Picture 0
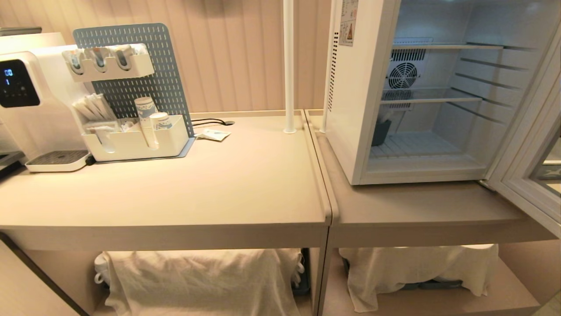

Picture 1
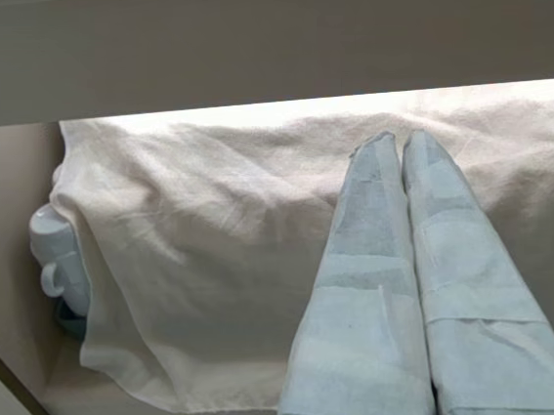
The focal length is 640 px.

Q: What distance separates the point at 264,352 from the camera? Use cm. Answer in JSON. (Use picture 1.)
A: {"value_cm": 73.4}
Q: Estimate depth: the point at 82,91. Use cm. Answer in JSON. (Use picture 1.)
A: {"value_cm": 43.5}
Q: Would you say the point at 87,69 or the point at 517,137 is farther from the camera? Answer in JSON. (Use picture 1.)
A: {"value": "point at 517,137"}
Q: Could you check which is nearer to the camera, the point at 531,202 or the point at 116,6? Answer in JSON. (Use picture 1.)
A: {"value": "point at 116,6"}
